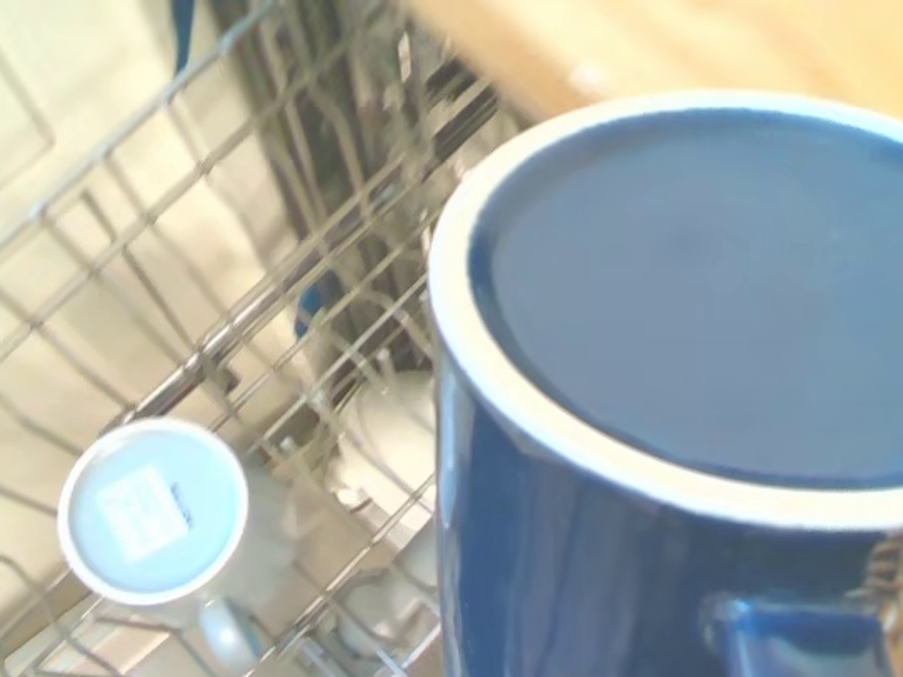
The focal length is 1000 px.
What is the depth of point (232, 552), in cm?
41.7
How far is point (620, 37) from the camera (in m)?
0.248
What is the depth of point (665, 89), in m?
0.245
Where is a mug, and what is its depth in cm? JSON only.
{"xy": [174, 529], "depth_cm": 42.5}
